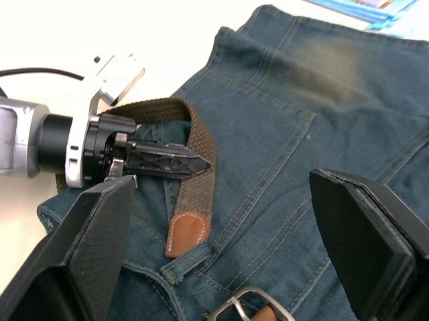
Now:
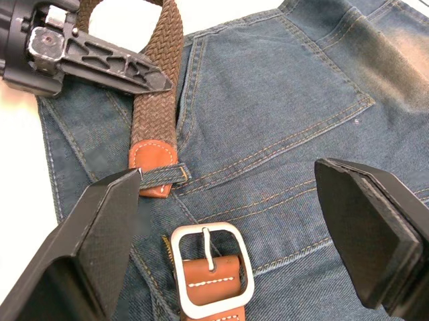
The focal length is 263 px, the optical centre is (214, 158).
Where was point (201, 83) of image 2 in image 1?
hidden
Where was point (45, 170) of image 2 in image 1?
hidden
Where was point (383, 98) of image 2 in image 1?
[319, 108]
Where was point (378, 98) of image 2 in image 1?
[316, 110]
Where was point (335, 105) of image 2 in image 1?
[286, 131]
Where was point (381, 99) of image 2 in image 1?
[319, 110]
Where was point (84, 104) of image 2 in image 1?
hidden
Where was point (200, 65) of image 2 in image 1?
hidden
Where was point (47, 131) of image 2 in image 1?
hidden
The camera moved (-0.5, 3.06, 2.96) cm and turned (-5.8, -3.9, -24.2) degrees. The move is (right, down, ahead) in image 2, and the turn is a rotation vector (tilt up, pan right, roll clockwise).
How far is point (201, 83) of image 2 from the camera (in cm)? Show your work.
Match in image 1: hidden, so can't triangulate
Depth by eye: about 22.9 cm
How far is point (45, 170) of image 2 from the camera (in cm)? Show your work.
Match in image 1: hidden, so can't triangulate
Depth by eye: about 17.5 cm
